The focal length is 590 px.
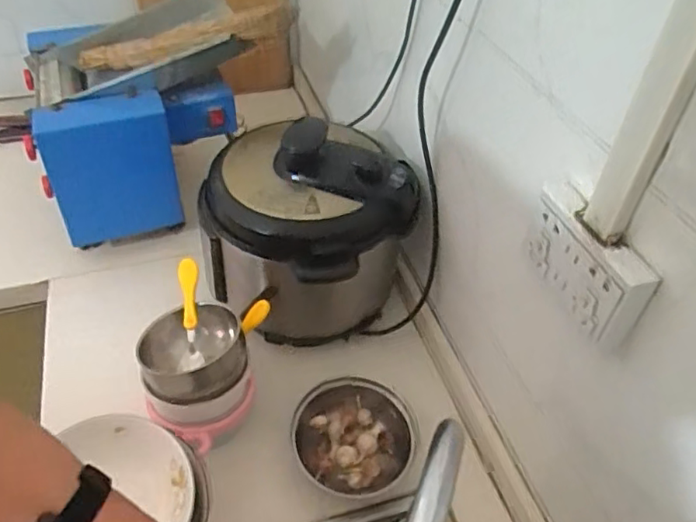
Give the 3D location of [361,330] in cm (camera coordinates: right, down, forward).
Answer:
(1.8, 9.8, 85.3)

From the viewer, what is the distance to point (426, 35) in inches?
30.73

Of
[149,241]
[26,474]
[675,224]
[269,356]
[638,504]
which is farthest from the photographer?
[149,241]

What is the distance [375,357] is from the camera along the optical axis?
843 millimetres

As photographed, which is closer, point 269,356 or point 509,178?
point 509,178

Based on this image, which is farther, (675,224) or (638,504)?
(638,504)

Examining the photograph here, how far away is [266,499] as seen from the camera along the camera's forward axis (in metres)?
0.710

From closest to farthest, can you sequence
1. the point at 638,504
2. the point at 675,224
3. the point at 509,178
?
the point at 675,224, the point at 638,504, the point at 509,178

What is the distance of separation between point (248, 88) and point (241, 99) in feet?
0.428

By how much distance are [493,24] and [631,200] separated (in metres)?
0.299

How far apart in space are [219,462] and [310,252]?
28.5 cm

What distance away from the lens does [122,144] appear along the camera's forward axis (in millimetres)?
840

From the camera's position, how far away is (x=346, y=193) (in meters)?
0.745

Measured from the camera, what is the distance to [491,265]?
0.751 m

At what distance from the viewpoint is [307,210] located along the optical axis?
0.719 meters

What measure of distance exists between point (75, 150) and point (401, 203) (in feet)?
1.532

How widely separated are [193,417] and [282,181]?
0.304m

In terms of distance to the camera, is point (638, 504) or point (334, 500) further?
point (334, 500)

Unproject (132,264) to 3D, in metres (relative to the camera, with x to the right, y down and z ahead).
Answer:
(-0.359, 0.005, 0.961)

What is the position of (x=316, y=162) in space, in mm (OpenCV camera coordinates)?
(-41, -125, 743)

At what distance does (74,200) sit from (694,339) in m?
0.816

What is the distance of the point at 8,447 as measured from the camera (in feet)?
1.211

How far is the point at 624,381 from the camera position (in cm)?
51.1
